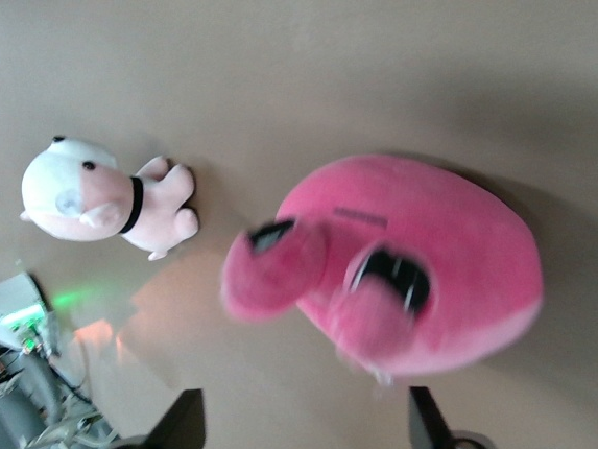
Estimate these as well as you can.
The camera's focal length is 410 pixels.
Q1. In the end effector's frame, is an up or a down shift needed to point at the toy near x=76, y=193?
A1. up

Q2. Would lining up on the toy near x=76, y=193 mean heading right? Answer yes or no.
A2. No.

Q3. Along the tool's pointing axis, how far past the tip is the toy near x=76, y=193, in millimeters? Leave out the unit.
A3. 260

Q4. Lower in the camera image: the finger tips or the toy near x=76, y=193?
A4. The finger tips.

